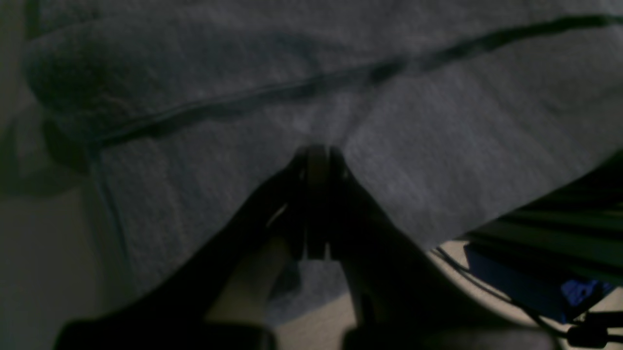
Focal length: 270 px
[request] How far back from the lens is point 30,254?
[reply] 0.132 m
